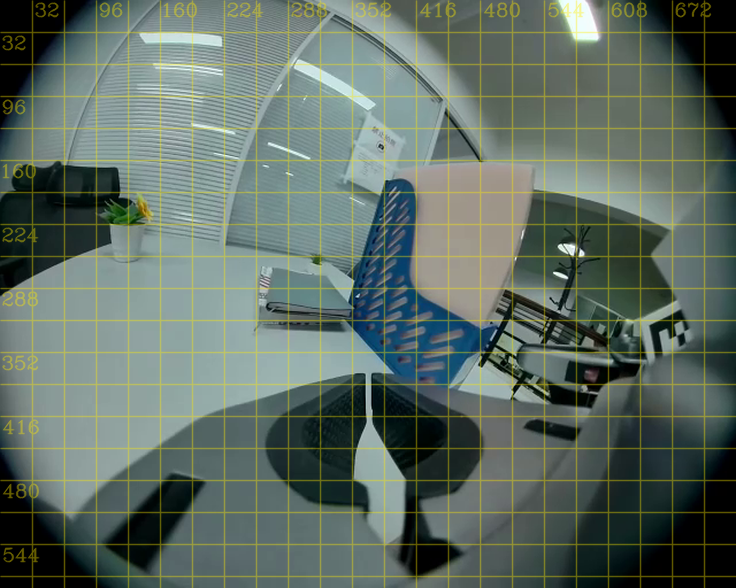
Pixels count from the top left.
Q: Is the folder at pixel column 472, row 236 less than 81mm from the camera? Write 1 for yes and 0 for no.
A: 0
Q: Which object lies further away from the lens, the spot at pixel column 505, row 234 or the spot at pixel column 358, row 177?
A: I'd go with the spot at pixel column 358, row 177.
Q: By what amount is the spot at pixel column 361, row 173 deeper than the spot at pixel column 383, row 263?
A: The spot at pixel column 361, row 173 is farther by 598mm.
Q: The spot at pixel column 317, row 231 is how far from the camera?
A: Estimated at 904mm.
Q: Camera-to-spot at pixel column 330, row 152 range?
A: Roughly 759mm.
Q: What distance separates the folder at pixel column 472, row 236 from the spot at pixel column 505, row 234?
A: roughly 39mm
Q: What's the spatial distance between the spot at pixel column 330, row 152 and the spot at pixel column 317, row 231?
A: Somewhere around 438mm.
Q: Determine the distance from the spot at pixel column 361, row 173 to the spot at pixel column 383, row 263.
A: Estimated: 874mm.
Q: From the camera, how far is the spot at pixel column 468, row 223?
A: 188mm.
